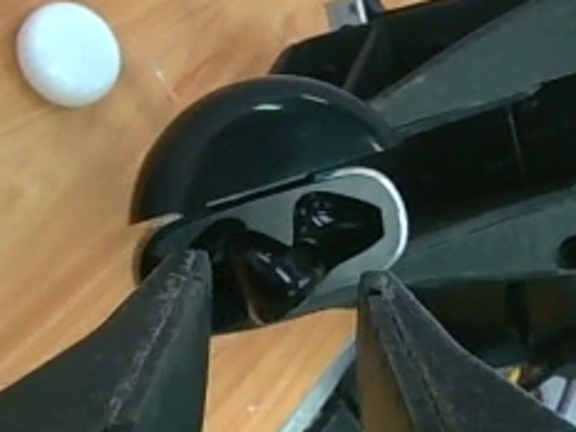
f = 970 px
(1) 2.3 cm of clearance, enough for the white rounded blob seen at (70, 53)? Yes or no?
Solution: No
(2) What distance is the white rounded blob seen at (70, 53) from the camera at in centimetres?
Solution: 44.1
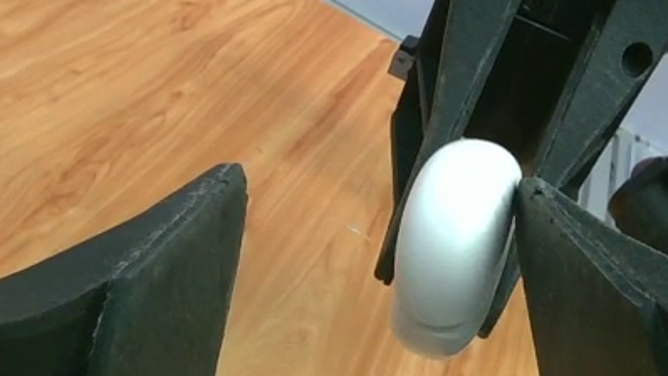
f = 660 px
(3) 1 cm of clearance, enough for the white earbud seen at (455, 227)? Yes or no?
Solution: No
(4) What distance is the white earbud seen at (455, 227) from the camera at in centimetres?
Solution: 13.5
